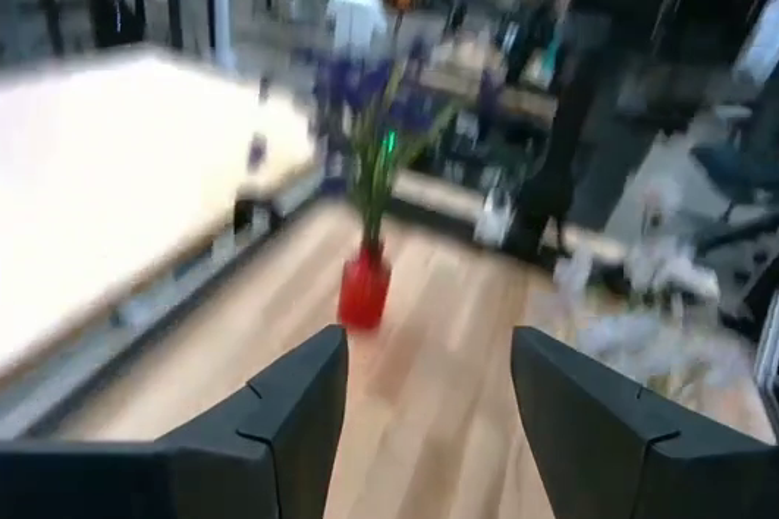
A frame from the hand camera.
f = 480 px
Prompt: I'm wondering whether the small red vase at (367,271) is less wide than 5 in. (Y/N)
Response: Y.

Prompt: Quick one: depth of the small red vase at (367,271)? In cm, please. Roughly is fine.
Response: About 57 cm from the camera.

